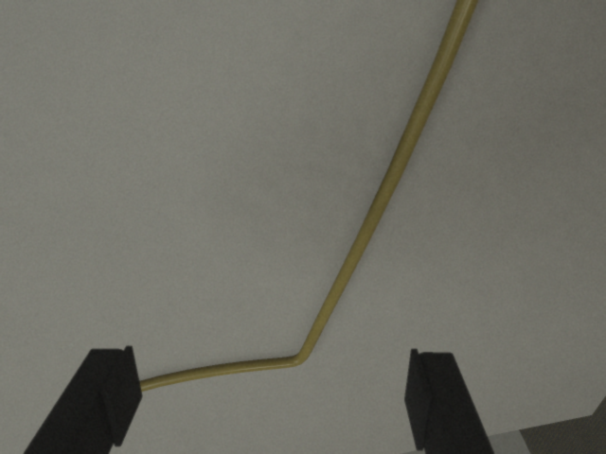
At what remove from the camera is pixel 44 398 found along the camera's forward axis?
26.0 cm

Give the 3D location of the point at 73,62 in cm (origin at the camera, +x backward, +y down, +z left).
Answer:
(-13.8, -5.0, 7.0)

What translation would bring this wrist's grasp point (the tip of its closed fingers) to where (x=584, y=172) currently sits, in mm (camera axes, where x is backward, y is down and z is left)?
(-72, -65, -133)

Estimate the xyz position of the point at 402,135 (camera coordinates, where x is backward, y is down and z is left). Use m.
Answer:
(-0.170, -0.034, -0.038)

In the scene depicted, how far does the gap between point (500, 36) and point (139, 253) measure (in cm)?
16.2

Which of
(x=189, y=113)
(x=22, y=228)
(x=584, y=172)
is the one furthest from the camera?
(x=584, y=172)

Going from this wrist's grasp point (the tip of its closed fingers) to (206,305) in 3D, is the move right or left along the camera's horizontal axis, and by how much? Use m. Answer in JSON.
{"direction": "left", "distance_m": 0.039}

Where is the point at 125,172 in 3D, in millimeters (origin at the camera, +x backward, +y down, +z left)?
(-167, -20, 66)

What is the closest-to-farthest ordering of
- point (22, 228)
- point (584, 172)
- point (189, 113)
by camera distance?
1. point (189, 113)
2. point (22, 228)
3. point (584, 172)

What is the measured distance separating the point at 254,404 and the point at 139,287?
5.31 inches

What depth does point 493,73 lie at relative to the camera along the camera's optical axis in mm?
161

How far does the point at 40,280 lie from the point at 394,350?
7.75 inches

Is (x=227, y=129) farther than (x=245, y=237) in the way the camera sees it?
No

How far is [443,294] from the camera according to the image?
0.247 m

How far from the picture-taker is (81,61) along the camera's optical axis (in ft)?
0.454

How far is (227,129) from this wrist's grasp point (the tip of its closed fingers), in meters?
0.085

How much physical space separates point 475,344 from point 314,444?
6.14 inches

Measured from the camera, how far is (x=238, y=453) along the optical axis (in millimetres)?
349

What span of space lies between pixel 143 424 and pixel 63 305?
0.127 m

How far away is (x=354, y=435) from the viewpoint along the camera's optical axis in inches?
14.06

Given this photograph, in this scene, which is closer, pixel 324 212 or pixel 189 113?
pixel 189 113

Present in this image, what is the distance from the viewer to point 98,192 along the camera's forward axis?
6.74 inches

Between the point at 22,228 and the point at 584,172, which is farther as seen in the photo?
the point at 584,172

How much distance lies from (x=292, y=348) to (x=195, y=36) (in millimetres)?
180

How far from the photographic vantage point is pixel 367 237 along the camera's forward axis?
199mm

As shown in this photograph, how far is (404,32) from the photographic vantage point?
0.481 feet
